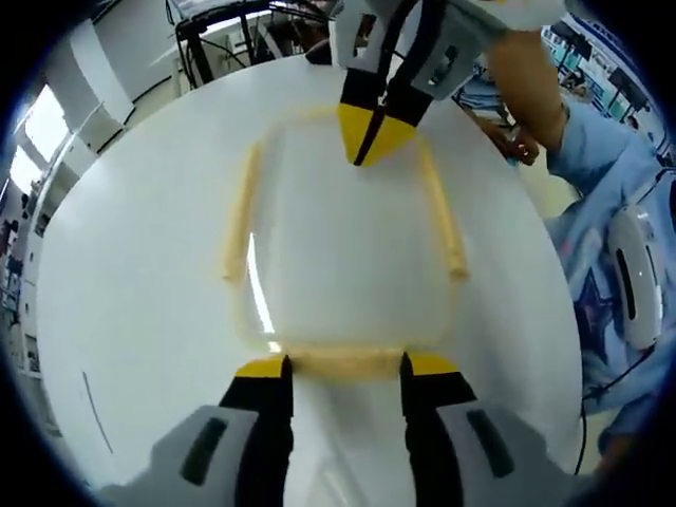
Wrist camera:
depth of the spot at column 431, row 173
Looks like 16.0 centimeters.
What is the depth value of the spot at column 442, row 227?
14.3 centimeters.
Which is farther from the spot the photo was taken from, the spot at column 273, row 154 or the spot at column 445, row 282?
The spot at column 273, row 154, by depth.
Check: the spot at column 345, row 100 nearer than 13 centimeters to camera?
yep
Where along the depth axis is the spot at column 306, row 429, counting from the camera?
It's about 10.0 centimeters away.
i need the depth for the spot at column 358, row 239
Approximately 14.1 centimeters.
